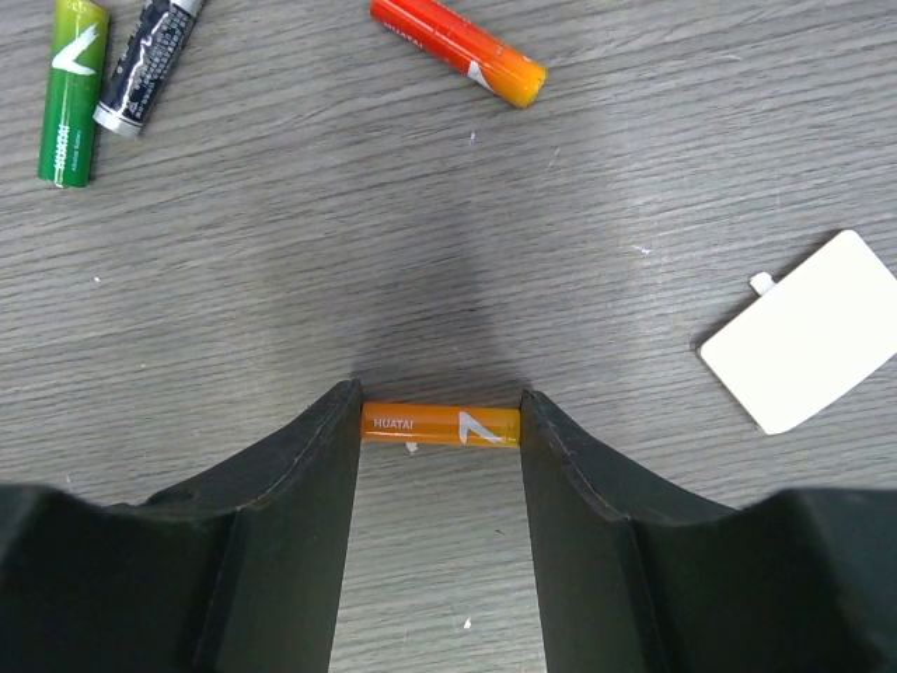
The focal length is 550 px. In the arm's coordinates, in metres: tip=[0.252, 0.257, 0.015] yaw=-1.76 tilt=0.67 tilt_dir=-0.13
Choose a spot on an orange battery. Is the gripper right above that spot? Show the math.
Orange battery: pixel (474, 426)
Spot straight below the gripper: (440, 402)
Gap right in the image: about 0.009 m
Gap up in the image: about -0.004 m
Image right, in the arm's axes = (cos(yaw), sin(yaw)) = (cos(-1.76), sin(-1.76)) = (-0.188, -0.982)
Image up, in the arm's axes = (-sin(yaw), cos(yaw)) = (0.982, -0.188)
Move = gap right * image right + gap up * image up = 0.009 * (-0.188, -0.982) + (-0.004) * (0.982, -0.188) = (-0.006, -0.008) m
Target = tip + move = (0.252, 0.257) + (-0.006, -0.008) = (0.246, 0.249) m
Distance to move = sqrt((-0.006)^2 + (-0.008)^2) = 0.010 m
Lined up (within 0.02 m)? 0.010 < 0.02, so yes
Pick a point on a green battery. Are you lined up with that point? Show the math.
Green battery: pixel (63, 154)
Spot straight below the gripper: (440, 402)
Gap right in the image: about -0.090 m
Gap up in the image: about 0.063 m
Image right, in the arm's axes = (cos(yaw), sin(yaw)) = (cos(-1.76), sin(-1.76)) = (-0.188, -0.982)
Image up, in the arm's axes = (-sin(yaw), cos(yaw)) = (0.982, -0.188)
Move = gap right * image right + gap up * image up = -0.090 * (-0.188, -0.982) + 0.063 * (0.982, -0.188) = (0.079, 0.077) m
Target = tip + move = (0.252, 0.257) + (0.079, 0.077) = (0.331, 0.334) m
Distance to move = sqrt(0.079^2 + 0.077^2) = 0.110 m
Lined up (within 0.02 m)? 0.110 >= 0.02, so no
